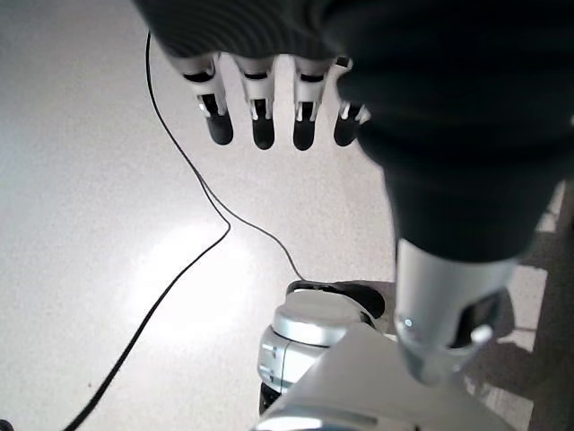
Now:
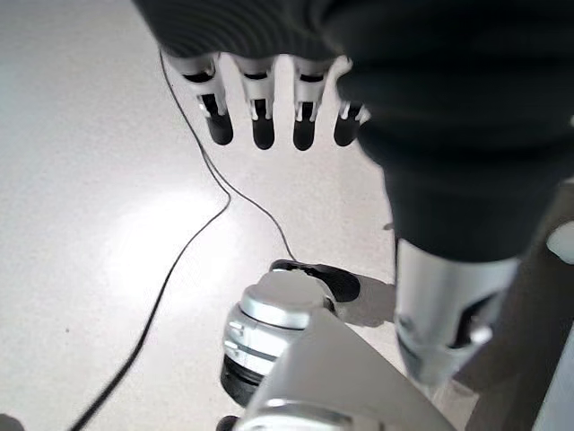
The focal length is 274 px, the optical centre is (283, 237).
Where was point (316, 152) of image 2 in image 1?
[317, 163]
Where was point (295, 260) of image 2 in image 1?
[310, 281]
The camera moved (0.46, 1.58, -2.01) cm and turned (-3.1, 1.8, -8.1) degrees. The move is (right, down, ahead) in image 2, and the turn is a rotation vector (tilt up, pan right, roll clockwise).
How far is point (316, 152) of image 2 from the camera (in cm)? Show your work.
Match in image 1: (317, 163)
Lens distortion: small
Corrected for the turn = (317, 163) rotated by (3.1, -1.8, 8.1) degrees = (320, 152)
Shift in x = 320 - 316 = 4 px, too small to triangulate
Depth ≈ 65.3 cm
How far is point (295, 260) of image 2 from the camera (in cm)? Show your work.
Match in image 1: (310, 281)
Lens distortion: small
Corrected for the turn = (310, 281) rotated by (3.1, -1.8, 8.1) degrees = (296, 269)
Shift in y = 269 - 260 = 9 px, too small to triangulate
Depth ≈ 60.3 cm
